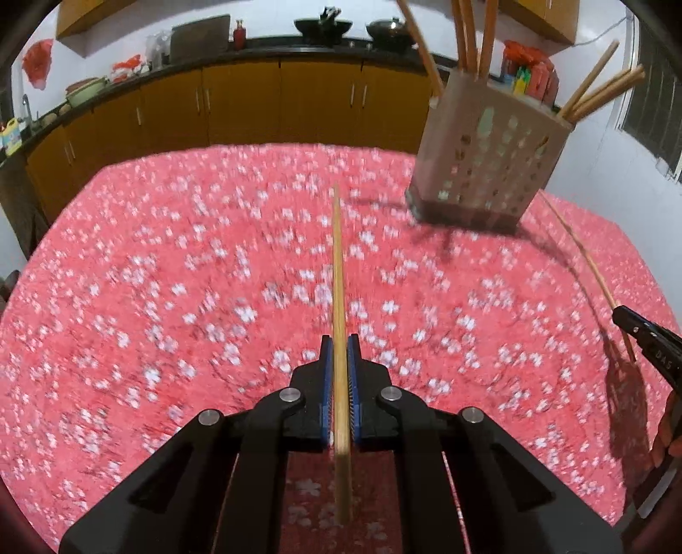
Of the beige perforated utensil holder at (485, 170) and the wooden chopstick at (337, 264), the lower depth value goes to the wooden chopstick.
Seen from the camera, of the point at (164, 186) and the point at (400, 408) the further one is the point at (164, 186).
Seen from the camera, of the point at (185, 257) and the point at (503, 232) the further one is the point at (503, 232).
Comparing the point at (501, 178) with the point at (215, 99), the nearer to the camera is the point at (501, 178).
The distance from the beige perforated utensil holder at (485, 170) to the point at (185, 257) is 0.259 metres.
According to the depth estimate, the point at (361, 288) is 0.178 metres from the camera.
